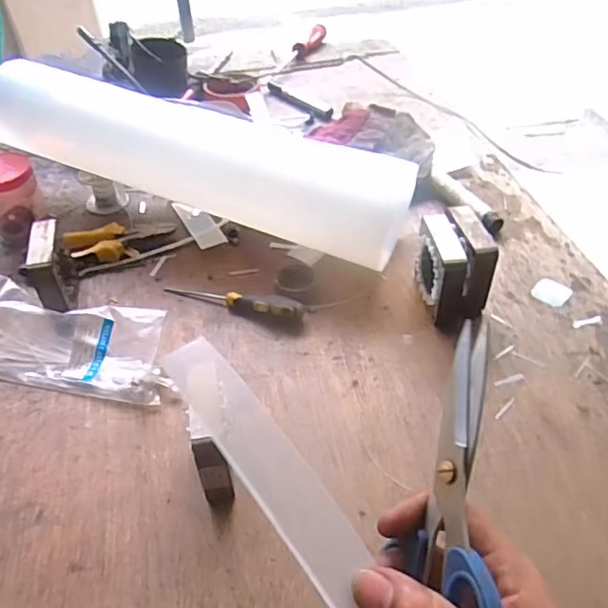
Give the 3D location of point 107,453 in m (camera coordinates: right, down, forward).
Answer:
(-0.151, 0.115, 0.448)

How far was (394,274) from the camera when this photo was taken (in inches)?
23.13

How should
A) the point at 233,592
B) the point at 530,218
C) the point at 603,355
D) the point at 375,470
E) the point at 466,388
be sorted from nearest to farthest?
the point at 466,388
the point at 233,592
the point at 375,470
the point at 603,355
the point at 530,218

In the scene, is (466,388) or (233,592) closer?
(466,388)

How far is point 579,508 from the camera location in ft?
1.337

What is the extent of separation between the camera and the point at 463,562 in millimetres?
251

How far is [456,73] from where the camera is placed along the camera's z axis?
2690 millimetres

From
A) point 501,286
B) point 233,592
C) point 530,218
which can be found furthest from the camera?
point 530,218

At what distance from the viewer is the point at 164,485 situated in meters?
0.428

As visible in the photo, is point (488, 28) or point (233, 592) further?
point (488, 28)

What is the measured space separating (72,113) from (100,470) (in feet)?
1.416

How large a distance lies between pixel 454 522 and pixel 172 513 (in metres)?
0.226

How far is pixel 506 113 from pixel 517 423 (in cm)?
245.1

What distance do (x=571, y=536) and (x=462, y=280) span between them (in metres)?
0.210

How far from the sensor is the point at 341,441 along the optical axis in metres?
0.451

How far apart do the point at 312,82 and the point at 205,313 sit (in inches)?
21.26

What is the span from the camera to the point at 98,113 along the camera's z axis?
0.684 m

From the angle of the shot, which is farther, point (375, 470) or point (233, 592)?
point (375, 470)

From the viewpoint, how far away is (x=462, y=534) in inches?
10.21

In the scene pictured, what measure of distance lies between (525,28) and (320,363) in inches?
96.53

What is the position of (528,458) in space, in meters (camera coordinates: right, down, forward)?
(0.168, 0.116, 0.437)

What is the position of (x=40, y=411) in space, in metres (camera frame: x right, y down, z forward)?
(-0.218, 0.089, 0.482)

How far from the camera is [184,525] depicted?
1.338 ft
